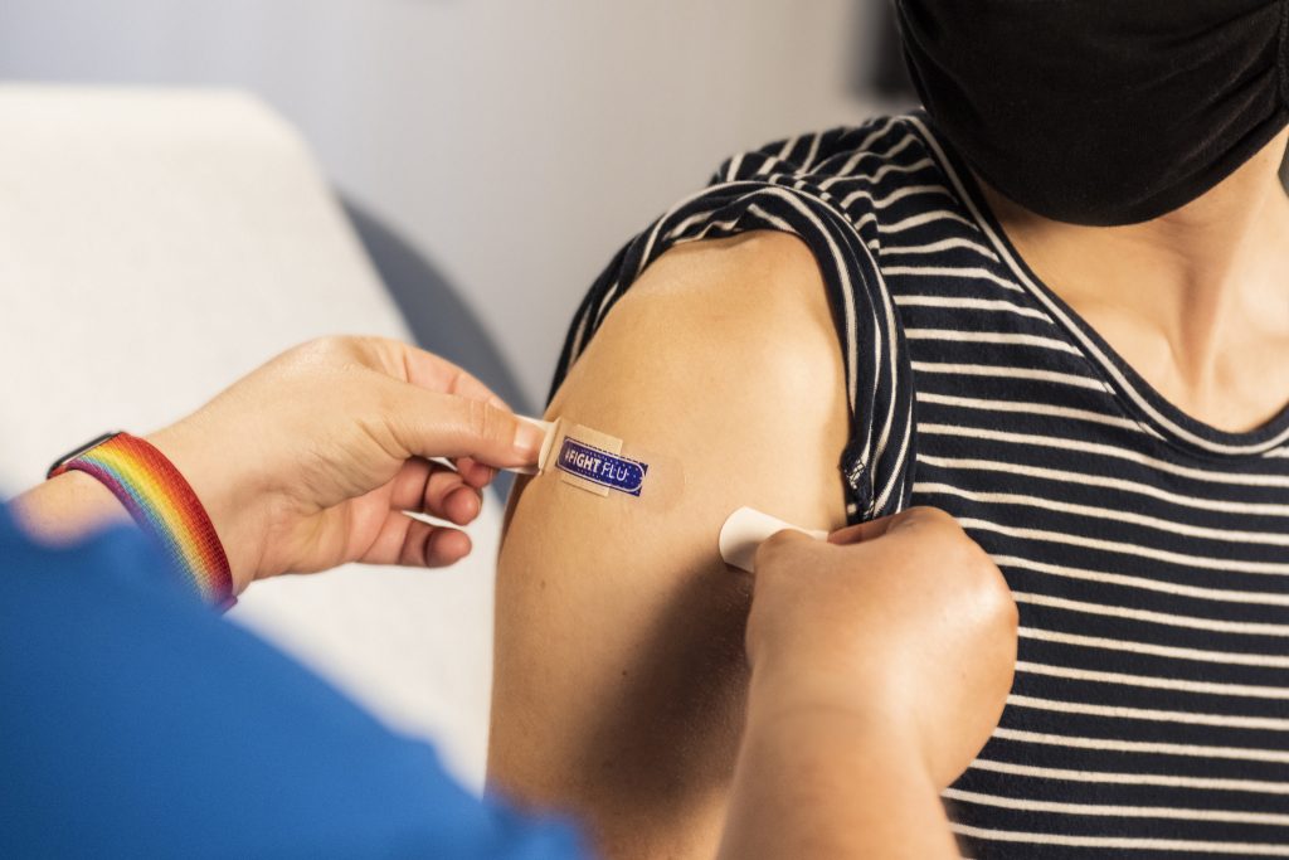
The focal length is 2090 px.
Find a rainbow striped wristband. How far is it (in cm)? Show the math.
Position in the image: (159, 508)
Endpoints: (96, 440), (236, 601)
Size in pixels = √((236 - 96)² + (601 - 440)²) = 213 px
True size ≈ 6.8 cm
Distance from the camera = focal length · true size / size in pixels = 2090 · 6.8 / 213 = 66.7 cm
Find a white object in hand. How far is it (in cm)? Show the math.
Position in the image: (752, 535)
Endpoints: (720, 544), (825, 531)
Size in pixels = √((825 - 720)² + (544 - 531)²) = 106 px
True size ≈ 3.2 cm
Distance from the camera = focal length · true size / size in pixels = 2090 · 3.2 / 106 = 63.1 cm
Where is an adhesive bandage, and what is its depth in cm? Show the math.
Position in the image: (607, 466)
Endpoints: (524, 419), (684, 491)
Size in pixels = √((684 - 524)² + (491 - 419)²) = 175 px
True size ≈ 5.4 cm
Distance from the camera = focal length · true size / size in pixels = 2090 · 5.4 / 175 = 64.5 cm
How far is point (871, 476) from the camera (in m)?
0.651
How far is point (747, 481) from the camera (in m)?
0.642
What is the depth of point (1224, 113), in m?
0.683
